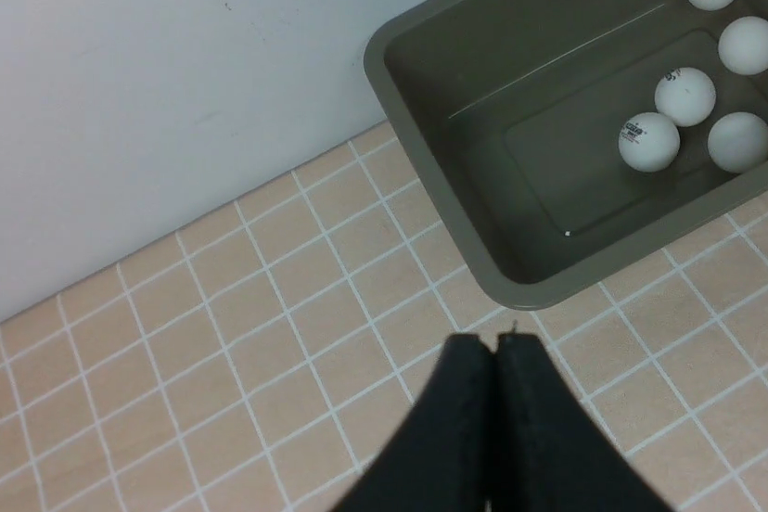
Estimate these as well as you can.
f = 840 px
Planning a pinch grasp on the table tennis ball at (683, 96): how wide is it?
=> 3.9cm
